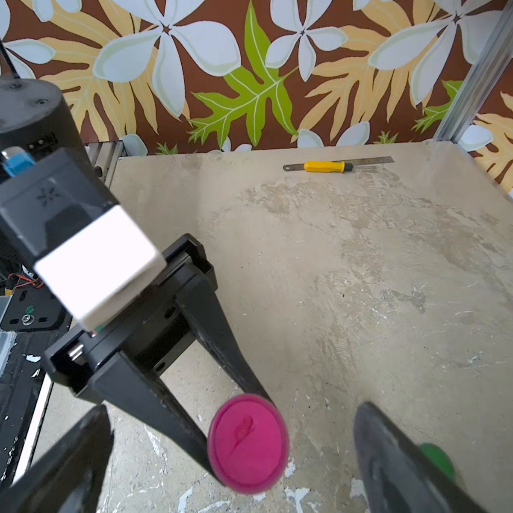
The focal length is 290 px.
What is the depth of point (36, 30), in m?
0.47
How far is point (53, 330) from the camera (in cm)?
36.3
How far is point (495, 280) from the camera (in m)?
0.41
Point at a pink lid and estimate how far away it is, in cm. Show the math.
Position in the image: (248, 442)
Edge pixels: (208, 443), (288, 443)
Apparent size = 288 − 208 = 80 px
Real size ≈ 3.2 cm
Depth = focal length × real size ÷ apparent size = 290 × 3.2 ÷ 80 = 11.6 cm
